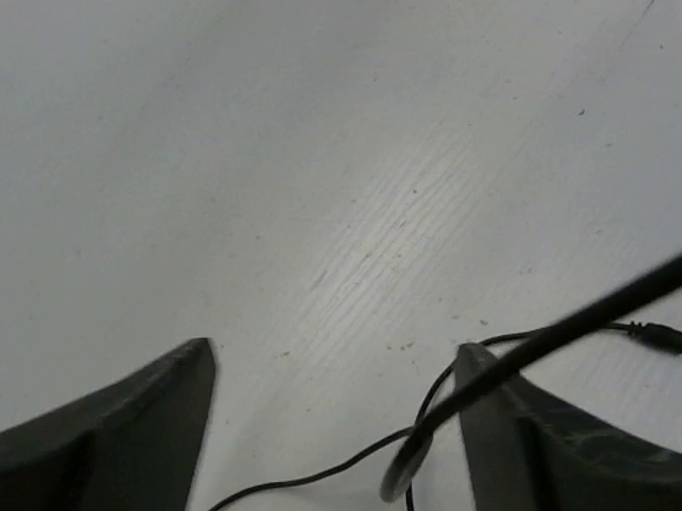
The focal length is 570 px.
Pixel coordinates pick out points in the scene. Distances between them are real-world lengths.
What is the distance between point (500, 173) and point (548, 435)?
0.191m

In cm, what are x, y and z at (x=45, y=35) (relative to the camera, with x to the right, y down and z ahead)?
(-21.5, -16.0, 42.5)

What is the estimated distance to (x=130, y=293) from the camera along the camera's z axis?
0.304m

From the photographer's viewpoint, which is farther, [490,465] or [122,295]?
[122,295]

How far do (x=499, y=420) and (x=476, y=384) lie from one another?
0.066ft

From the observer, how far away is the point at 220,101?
0.337m

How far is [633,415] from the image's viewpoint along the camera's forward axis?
20.1 cm

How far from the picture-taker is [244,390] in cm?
25.8

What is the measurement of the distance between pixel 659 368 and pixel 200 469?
0.640 feet

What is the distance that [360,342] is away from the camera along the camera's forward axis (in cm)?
24.8

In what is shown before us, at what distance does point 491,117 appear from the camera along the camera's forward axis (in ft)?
0.888

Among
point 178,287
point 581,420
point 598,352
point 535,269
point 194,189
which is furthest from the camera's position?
point 194,189

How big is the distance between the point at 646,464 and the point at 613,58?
242 millimetres

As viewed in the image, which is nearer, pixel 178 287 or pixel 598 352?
pixel 598 352

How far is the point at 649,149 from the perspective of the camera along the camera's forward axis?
238 mm

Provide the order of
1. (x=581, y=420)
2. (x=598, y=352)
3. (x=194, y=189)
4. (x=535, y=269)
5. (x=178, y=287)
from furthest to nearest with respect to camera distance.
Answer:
1. (x=194, y=189)
2. (x=178, y=287)
3. (x=535, y=269)
4. (x=598, y=352)
5. (x=581, y=420)

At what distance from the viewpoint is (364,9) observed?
12.85 inches

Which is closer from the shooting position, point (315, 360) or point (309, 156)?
point (315, 360)

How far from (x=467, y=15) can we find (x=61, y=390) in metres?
0.288

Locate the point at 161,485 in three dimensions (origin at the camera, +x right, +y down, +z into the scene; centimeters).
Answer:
(-3.5, 4.5, 10.8)

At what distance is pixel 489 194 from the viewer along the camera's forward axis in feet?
0.838

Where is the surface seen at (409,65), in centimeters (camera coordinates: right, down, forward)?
(3.6, -9.8, 29.9)

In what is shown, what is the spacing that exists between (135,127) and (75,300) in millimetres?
112
